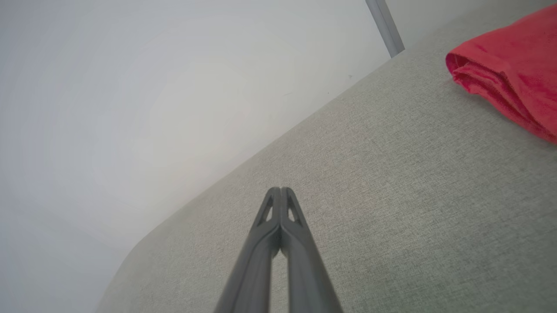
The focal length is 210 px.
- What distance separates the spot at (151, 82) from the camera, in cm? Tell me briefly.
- 50.0 centimetres, roughly.
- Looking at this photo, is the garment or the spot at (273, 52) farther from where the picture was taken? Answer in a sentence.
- The spot at (273, 52) sits farther back.
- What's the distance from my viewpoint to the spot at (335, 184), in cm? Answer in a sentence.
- The depth is 23.3 centimetres.
